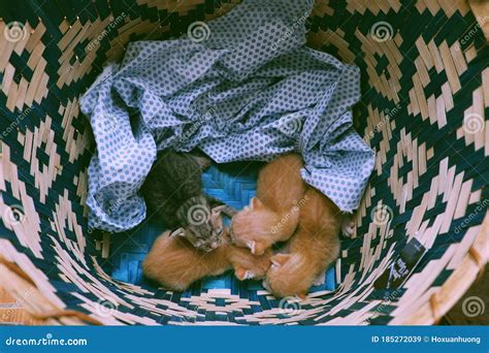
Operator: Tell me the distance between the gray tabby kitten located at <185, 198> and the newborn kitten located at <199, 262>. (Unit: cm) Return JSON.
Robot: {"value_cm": 7.3}
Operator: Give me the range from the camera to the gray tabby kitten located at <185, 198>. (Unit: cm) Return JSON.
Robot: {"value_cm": 79.0}
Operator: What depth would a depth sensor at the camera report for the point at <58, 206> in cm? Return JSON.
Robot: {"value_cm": 73.8}
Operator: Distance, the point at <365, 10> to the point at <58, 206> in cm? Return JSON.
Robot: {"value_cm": 39.2}
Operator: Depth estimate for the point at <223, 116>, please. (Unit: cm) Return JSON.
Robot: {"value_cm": 84.9}
